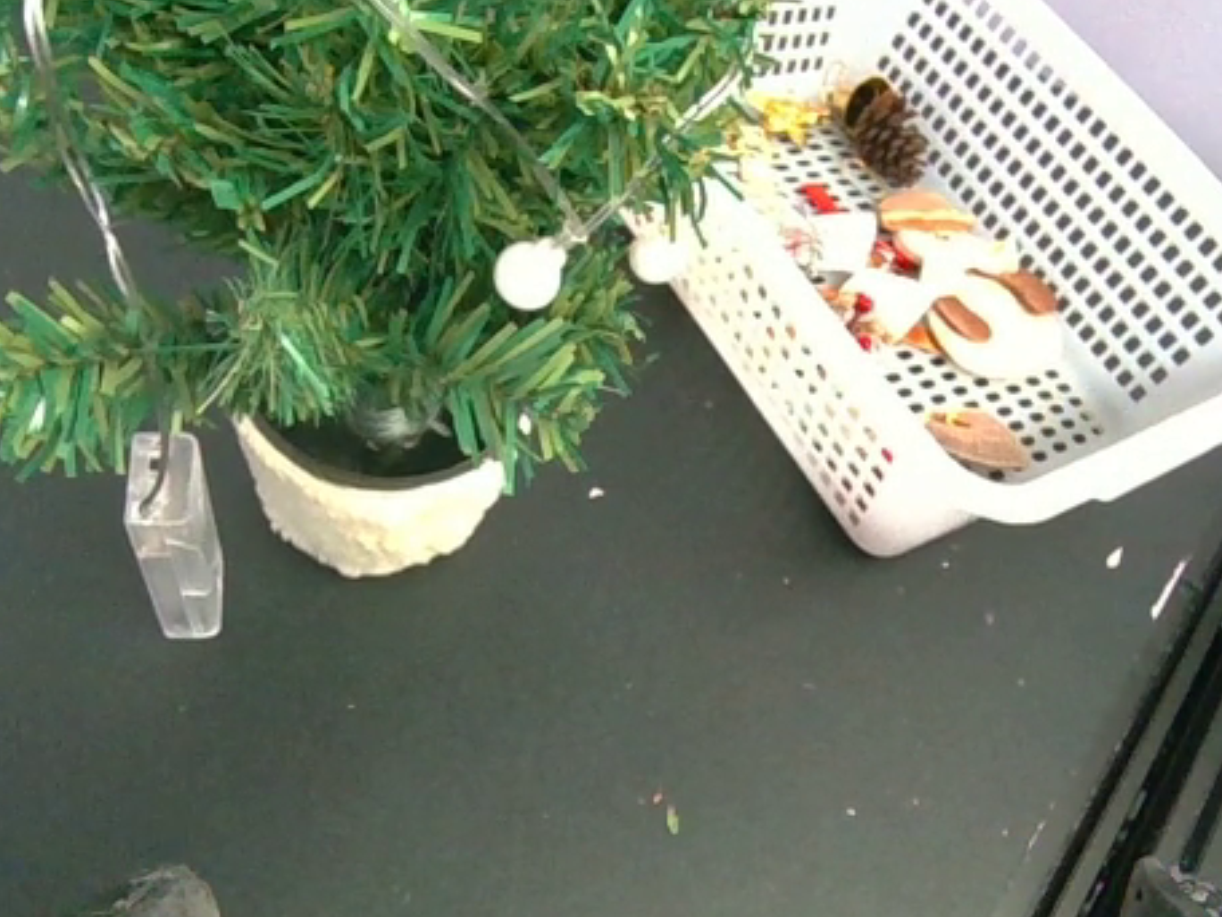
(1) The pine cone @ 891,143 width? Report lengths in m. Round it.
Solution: Approximately 0.03 m.
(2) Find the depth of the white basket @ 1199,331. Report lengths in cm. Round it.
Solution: Approximately 51 cm.
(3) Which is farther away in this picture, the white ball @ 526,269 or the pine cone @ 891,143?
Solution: The pine cone.
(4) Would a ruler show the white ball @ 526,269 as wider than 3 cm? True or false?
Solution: False.
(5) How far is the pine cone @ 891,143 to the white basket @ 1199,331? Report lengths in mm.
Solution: Approximately 194 mm.
